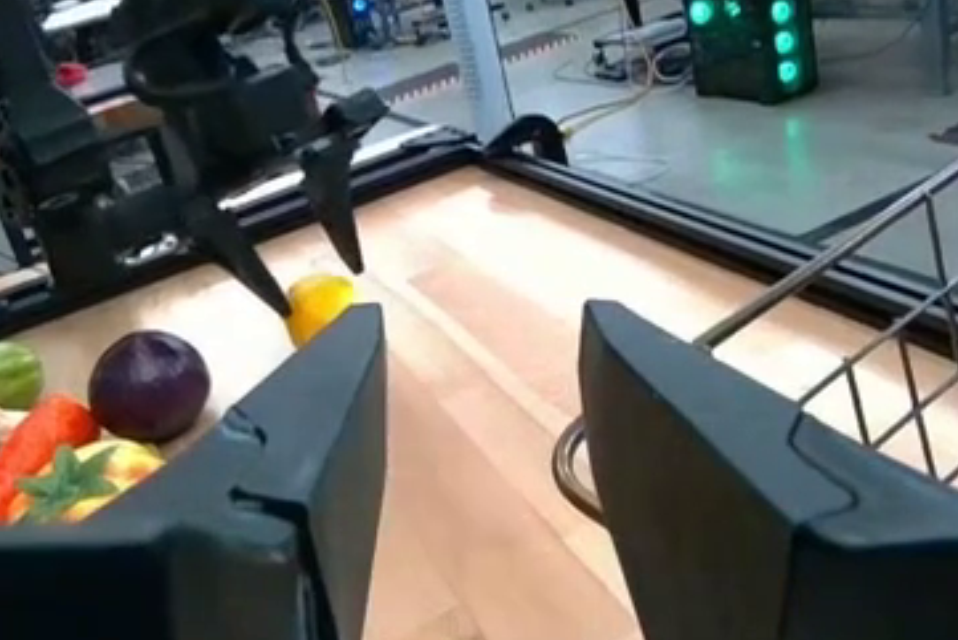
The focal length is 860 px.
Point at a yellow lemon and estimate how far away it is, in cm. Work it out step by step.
Pixel: (333, 285)
Endpoints: (287, 325), (341, 278)
Size in the image = sqrt((341 - 287)^2 + (325 - 278)^2) = 72 px
True size: about 4.3 cm
Depth = focal length * true size / size in the image = 860 * 4.3 / 72 = 51.4 cm
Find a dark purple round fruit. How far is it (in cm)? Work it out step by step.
Pixel: (149, 383)
Endpoints: (98, 361), (200, 412)
Size in the image = sqrt((200 - 98)^2 + (412 - 361)^2) = 114 px
True size: about 6.5 cm
Depth = focal length * true size / size in the image = 860 * 6.5 / 114 = 49.0 cm
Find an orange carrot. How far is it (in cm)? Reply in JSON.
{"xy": [57, 426], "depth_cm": 47.8}
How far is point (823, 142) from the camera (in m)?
3.265
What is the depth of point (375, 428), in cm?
8.8
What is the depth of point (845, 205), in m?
2.720
